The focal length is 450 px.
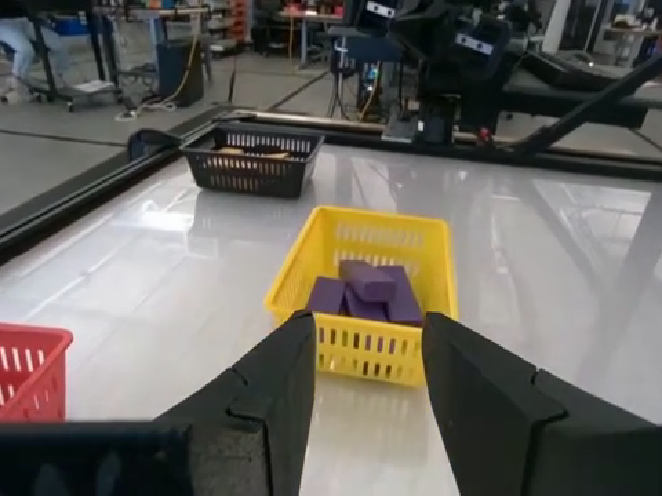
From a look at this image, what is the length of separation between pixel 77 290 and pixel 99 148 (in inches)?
142.95

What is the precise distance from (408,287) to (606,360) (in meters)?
0.16

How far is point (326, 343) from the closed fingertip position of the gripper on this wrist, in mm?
175

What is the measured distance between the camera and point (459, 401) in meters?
0.08

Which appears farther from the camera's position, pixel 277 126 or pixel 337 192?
pixel 277 126

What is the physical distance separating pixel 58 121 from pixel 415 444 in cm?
476.3

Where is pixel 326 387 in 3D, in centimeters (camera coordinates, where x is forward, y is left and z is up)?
(29.7, 0.3, -9.4)

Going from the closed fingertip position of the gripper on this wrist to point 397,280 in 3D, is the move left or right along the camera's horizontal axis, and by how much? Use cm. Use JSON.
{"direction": "right", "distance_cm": 4.5}

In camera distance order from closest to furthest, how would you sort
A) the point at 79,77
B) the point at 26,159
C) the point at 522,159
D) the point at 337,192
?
the point at 337,192 → the point at 522,159 → the point at 26,159 → the point at 79,77

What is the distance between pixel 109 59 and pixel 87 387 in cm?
575.3

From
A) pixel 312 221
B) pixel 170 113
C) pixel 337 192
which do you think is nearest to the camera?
pixel 312 221

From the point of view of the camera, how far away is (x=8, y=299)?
356mm

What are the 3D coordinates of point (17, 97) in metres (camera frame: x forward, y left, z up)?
(4.807, 3.400, 1.637)

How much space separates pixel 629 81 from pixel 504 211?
0.33m

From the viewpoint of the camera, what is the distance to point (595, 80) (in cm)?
104.2

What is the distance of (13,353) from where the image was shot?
245 millimetres

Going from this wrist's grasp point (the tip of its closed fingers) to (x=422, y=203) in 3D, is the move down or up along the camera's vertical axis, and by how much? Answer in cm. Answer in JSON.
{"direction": "up", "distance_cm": 7.8}

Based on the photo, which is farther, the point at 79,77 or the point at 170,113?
the point at 79,77

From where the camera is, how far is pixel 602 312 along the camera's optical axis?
392mm

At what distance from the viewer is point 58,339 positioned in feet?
0.79

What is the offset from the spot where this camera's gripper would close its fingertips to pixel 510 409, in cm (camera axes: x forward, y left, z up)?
(-4.4, -1.6, -0.4)

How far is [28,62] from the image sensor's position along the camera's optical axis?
4698mm

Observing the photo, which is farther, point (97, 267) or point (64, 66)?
point (64, 66)

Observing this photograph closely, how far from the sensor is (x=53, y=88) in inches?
187.10

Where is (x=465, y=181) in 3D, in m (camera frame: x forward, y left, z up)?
(0.654, -0.197, 0.098)

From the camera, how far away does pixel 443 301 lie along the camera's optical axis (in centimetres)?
30.3

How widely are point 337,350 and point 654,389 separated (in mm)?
230
